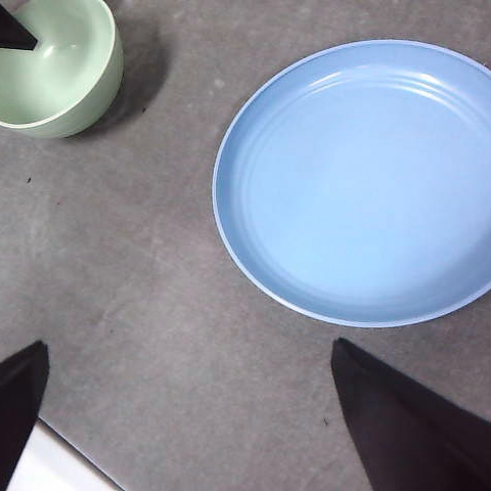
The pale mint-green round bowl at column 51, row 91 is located 380 mm from the end effector's fingertips.
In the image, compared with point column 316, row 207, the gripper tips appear lower.
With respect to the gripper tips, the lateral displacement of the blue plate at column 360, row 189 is 115 mm right.
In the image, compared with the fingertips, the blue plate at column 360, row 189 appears higher.
